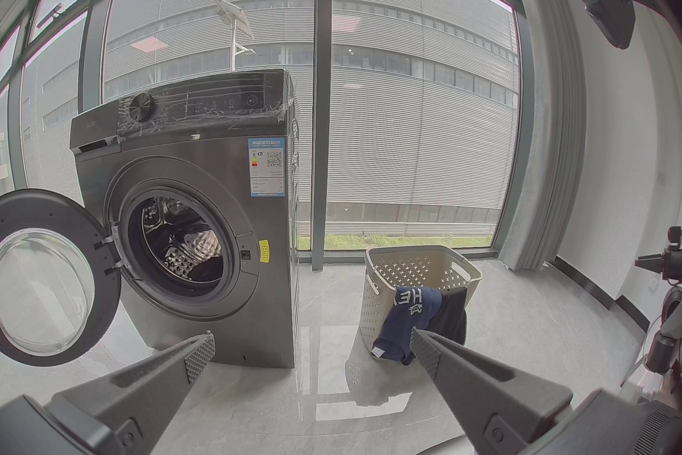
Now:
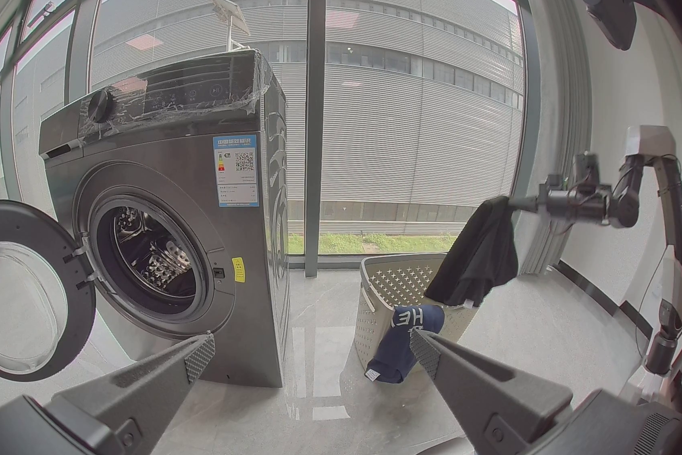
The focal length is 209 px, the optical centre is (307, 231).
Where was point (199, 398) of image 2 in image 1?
[215, 380]
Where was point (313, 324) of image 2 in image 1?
[321, 313]
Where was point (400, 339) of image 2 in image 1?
[402, 317]
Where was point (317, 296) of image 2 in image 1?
[323, 288]
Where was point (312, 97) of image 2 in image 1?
[319, 100]
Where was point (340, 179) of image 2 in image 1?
[343, 180]
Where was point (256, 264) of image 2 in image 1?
[279, 247]
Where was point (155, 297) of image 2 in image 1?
[179, 283]
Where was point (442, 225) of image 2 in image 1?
[443, 226]
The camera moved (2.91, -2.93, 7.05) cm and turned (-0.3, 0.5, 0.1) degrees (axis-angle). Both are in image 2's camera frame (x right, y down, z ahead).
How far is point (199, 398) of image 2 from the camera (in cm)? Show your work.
Match in image 1: (215, 380)
Lens distortion: too large to triangulate
Estimated depth ~ 50.4 cm
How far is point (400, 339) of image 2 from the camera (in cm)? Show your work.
Match in image 1: (402, 317)
Lens distortion: too large to triangulate
Estimated depth ~ 43.9 cm
